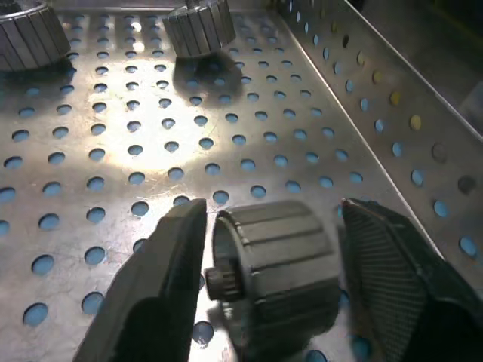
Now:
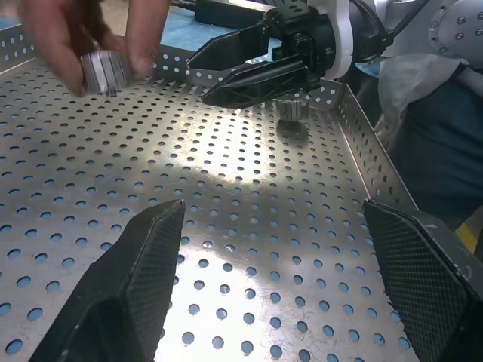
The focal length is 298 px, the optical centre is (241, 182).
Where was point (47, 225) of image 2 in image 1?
out of view
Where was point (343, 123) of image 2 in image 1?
[300, 32]
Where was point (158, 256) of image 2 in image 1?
on the gripper
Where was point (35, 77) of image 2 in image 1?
out of view
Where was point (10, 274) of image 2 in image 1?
out of view
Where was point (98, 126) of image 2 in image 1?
out of view
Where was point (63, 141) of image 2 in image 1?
out of view
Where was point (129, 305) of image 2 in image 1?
on the gripper
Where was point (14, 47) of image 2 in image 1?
out of view
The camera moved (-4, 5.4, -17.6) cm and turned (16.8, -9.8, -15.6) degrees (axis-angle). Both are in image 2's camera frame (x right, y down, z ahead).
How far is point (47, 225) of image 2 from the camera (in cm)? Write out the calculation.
In image 1: out of view, so can't triangulate
Depth by eye ≈ 18.8 cm
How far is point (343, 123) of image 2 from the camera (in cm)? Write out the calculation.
In image 1: (300, 32)
Lens distortion: small
Without the rotation = (300, 32) rotated by (-16.8, 9.8, 15.6) degrees = (373, 150)
Parallax in x = 373 − 343 = 30 px
Pixels from centre = 373 − 241 = 132 px
Depth = (focal length × move right − pixels from centre × move ahead) ÷ parallax = (298 × (-4) − 132 × (-17.6)) ÷ 30 = (-1192 − (-2323.2)) ÷ 30 = 1131.2 ÷ 30 = 37.7 cm
